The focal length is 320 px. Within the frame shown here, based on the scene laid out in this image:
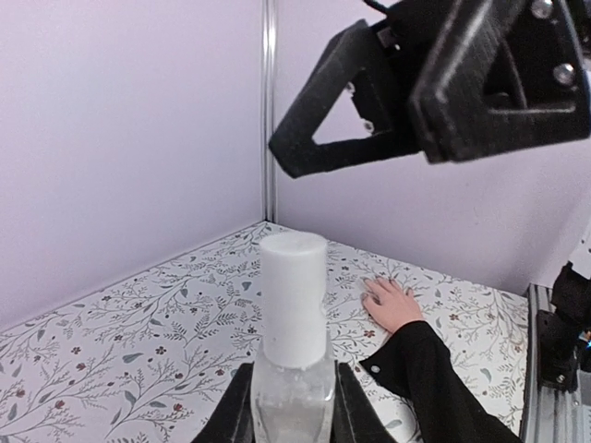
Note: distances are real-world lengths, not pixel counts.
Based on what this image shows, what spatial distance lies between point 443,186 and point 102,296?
0.73 meters

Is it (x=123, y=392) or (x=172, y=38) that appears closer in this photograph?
(x=123, y=392)

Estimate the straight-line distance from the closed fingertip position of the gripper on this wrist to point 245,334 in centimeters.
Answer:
38.7

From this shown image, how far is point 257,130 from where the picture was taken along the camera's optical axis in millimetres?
844

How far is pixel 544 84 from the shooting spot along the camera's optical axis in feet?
0.22

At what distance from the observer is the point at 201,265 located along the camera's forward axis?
64.8 cm

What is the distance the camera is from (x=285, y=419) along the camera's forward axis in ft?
0.22

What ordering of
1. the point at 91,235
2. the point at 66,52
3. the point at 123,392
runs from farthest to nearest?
the point at 91,235
the point at 66,52
the point at 123,392

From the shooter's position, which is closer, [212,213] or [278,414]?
[278,414]

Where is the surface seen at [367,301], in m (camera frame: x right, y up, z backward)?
(0.127, -0.143, -0.513)

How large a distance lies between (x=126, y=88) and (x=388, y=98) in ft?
1.89

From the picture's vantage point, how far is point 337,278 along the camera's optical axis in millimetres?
611

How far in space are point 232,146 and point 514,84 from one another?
0.76 metres

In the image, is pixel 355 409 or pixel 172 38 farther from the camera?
pixel 172 38

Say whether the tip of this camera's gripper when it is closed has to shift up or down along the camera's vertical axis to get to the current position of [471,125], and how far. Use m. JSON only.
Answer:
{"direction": "up", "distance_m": 0.069}

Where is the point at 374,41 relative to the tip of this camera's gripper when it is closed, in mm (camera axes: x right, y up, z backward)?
(35, 127, -23)

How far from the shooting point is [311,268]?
2.59 inches

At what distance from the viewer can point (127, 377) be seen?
34.6 cm

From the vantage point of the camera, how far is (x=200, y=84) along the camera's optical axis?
0.66m

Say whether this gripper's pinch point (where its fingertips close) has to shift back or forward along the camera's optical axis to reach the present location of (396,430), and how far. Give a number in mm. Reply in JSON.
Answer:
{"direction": "forward", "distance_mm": 194}

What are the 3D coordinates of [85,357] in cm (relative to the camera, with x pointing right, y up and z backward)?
(-30.6, -20.7, -36.4)

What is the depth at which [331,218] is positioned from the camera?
824mm

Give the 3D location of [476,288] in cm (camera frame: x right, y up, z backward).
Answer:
(37.4, -14.5, -55.6)

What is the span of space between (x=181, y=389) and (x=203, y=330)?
120 millimetres

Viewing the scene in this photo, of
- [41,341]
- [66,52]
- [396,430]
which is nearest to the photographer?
[396,430]

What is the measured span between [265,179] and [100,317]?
0.59 meters

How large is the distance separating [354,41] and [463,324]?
19.72 inches
